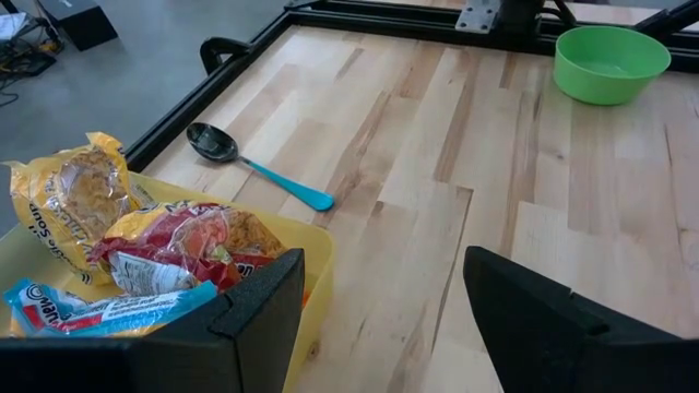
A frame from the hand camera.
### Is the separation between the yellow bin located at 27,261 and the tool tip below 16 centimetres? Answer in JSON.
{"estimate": false}

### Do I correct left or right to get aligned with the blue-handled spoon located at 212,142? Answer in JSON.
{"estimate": "left"}

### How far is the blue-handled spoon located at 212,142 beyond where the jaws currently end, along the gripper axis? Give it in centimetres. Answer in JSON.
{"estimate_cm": 30.3}

